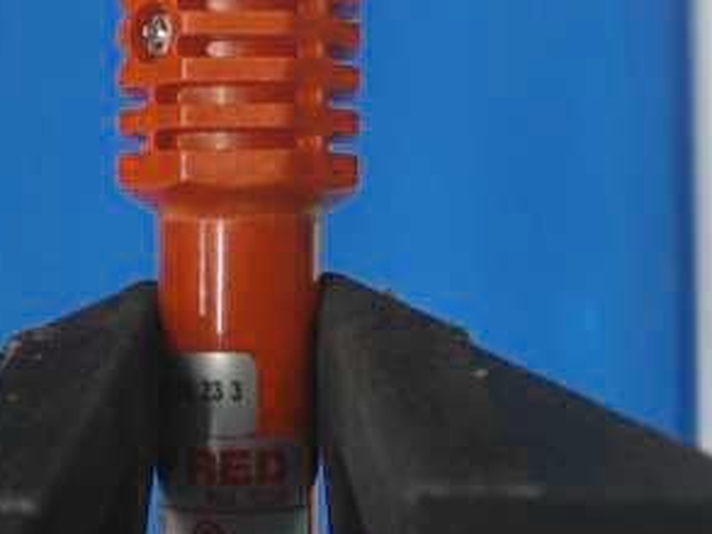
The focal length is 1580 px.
<question>What's the spatial distance between the ribbed collar near (236, 78) and the point at (684, 282) (cm)? Say it as you would aloud.</question>
<answer>twenty-two centimetres</answer>
<question>quick q: the point at (307, 13) under 30 centimetres from the cam?</question>
<answer>yep</answer>
<question>Which has the lower depth value, the point at (387, 392) or the ribbed collar near (236, 78)?</question>
<answer>the point at (387, 392)</answer>
<question>Looking at this photo, is the point at (684, 282) farther from the camera than the point at (268, 202)?</question>
<answer>yep</answer>
<question>How far off is the point at (370, 158) from whoever took this picture (cm)? Say it as you would aloud.</question>
<answer>thirty-four centimetres</answer>
<question>What distance is the point at (523, 273) from the camera at (cm)? Say it as you would aloud.</question>
<answer>thirty-five centimetres</answer>
<question>how far away is the point at (251, 217) from the camera in this shot
(Unit: cm) Say it as you would aloud.</question>
<answer>fifteen centimetres</answer>
